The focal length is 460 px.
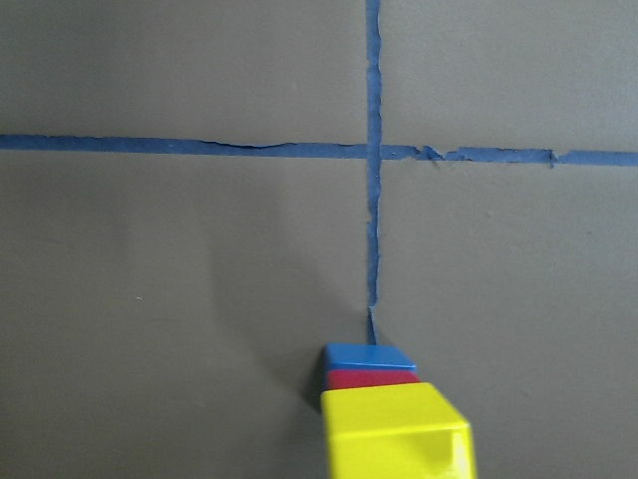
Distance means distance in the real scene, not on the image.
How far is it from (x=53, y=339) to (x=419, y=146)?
0.28 metres

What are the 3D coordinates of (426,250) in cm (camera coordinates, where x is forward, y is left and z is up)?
(32.0, -7.3, -0.6)

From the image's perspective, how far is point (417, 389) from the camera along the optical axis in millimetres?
222

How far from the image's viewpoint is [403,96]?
317 mm

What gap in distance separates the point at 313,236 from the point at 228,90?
112 mm

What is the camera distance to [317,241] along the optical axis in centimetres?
31.5

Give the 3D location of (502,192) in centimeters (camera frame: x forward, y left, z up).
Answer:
(32.3, -12.8, 3.5)

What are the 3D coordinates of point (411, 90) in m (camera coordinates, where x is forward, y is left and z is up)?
(0.318, -0.063, 0.104)

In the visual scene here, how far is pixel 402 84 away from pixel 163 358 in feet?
0.80

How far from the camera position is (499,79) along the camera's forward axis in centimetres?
32.2

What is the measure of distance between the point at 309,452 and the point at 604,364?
217mm

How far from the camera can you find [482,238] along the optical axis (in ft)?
1.06

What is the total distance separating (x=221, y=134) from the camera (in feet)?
1.02

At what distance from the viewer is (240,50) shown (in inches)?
12.21

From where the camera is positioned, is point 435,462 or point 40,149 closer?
point 435,462

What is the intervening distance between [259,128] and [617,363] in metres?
0.30

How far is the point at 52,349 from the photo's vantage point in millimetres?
303

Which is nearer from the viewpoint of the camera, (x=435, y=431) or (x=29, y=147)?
(x=435, y=431)

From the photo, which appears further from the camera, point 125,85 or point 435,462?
point 125,85

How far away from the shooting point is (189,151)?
0.31 m

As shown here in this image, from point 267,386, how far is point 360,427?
137mm
